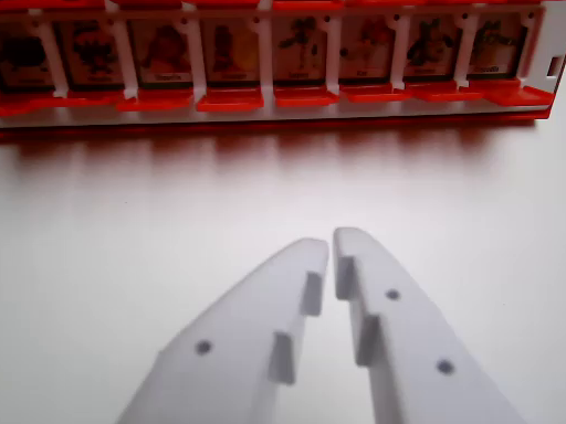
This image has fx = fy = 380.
distance from camera to the point at column 13, row 305? Report lengths in mm. Just the number.
170
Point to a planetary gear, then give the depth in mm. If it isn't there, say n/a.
n/a
How far off is the white counter seen at column 98, row 235 from whoever took this picture? Report lengths in mm. Just the number. If it isn't there, say n/a.
180
Need depth of the point at column 482, row 116 from the camera. Report lengths in mm. Just the number.
199
